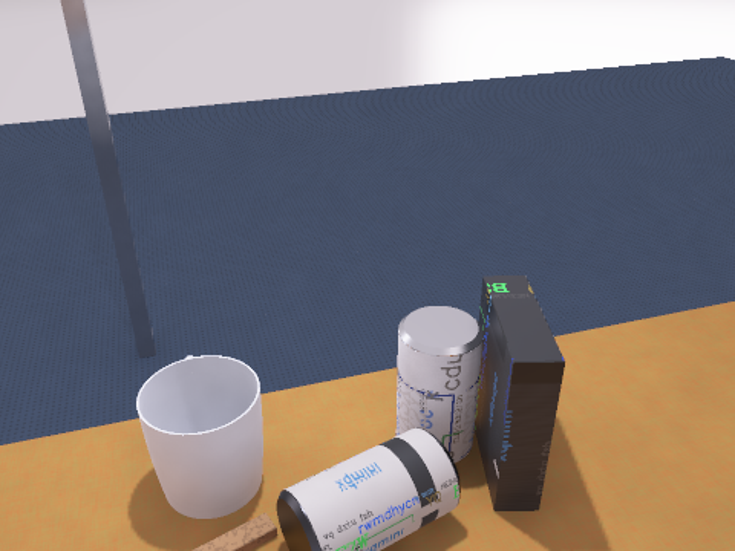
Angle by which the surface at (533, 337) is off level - 0 degrees
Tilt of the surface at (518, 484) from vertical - 0 degrees
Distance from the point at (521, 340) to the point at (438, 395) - 3 in
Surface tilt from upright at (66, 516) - 90 degrees
